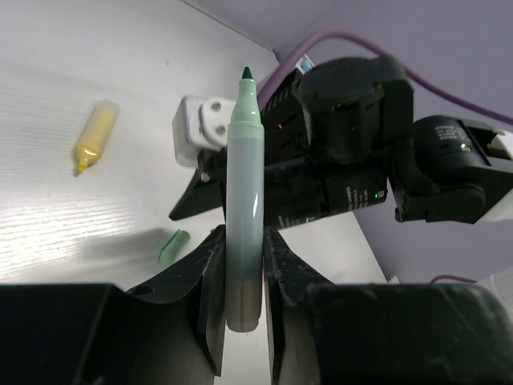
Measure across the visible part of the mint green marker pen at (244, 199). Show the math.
True span ≈ 1.4 cm
Edges: (226, 199), (262, 199)
Span in pixels = 262 − 226 = 36 px
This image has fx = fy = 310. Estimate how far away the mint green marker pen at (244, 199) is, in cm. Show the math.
Depth = focal length × true span / span in pixels = 310 × 1.4 / 36 = 12.1 cm
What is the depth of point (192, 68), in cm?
54.1
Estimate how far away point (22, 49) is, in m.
0.314
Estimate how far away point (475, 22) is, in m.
0.678
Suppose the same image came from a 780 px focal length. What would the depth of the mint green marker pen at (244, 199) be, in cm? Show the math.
Depth = focal length × true span / span in pixels = 780 × 1.4 / 36 = 30.3 cm
